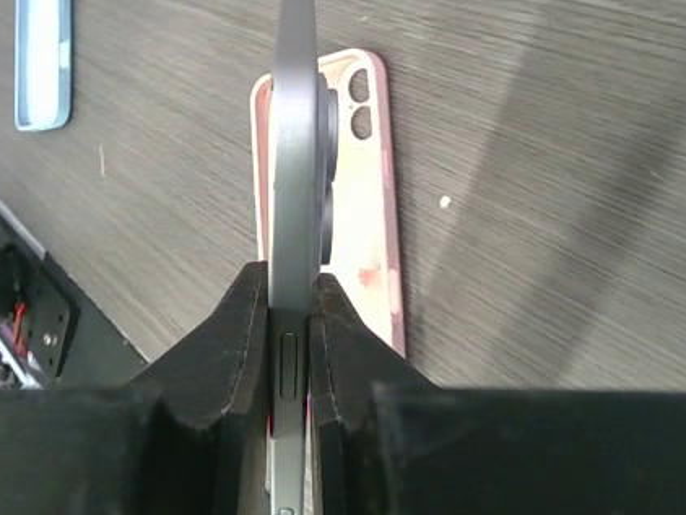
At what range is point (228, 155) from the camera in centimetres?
35.8

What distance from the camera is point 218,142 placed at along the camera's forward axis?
36.3cm

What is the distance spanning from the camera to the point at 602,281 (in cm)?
23.6

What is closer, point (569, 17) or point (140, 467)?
point (140, 467)

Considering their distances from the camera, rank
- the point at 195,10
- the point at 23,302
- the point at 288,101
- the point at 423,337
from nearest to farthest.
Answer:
the point at 288,101, the point at 423,337, the point at 195,10, the point at 23,302

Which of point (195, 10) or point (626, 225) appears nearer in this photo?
point (626, 225)

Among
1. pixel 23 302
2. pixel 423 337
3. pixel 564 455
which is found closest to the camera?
pixel 564 455

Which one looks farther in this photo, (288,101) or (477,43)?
(477,43)

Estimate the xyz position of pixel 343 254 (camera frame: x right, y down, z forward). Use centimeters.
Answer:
(0.0, -0.2, 30.7)

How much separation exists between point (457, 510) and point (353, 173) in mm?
274

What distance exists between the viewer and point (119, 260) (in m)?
0.437

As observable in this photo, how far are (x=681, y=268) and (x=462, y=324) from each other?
0.283 feet

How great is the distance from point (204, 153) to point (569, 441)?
1.175 feet

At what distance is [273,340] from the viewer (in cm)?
11.2

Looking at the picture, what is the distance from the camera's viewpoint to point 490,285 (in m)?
0.264

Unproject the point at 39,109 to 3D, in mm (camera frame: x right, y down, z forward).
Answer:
(-244, -118, 488)

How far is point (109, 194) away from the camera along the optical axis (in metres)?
0.440

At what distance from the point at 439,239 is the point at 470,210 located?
0.75 inches

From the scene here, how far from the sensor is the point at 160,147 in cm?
39.9

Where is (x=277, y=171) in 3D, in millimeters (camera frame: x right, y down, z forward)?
(-10, -13, 97)

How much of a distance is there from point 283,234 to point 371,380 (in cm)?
3.0

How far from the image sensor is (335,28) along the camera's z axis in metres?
0.303

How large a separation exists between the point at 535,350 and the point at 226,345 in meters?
0.185
